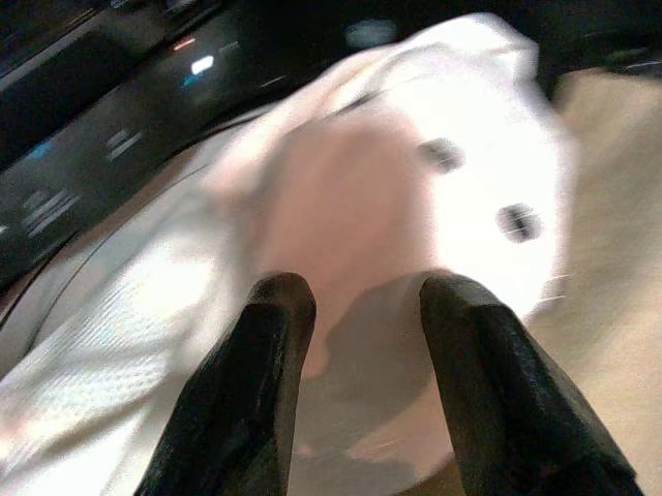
Operator: What's the distance from my viewpoint to the surface at <480, 476>? Measure in inches. Return JSON.
Robot: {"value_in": 3}
Operator: Please tell me the depth of the surface at <323, 364> as seen from the camera. Measure in inches. Return JSON.
Robot: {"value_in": 4}
Operator: Quick one: the surface at <540, 367> or the surface at <618, 55>, which is farther out from the camera? Return JSON.
Robot: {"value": "surface at <618, 55>"}
Operator: Which of these two is further from the camera: the surface at <383, 272>, the surface at <585, 104>? Return JSON.
Robot: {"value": "surface at <585, 104>"}
Operator: Estimate the distance between the camera and the surface at <583, 442>. Measure in inches. Return JSON.
Robot: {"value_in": 2}
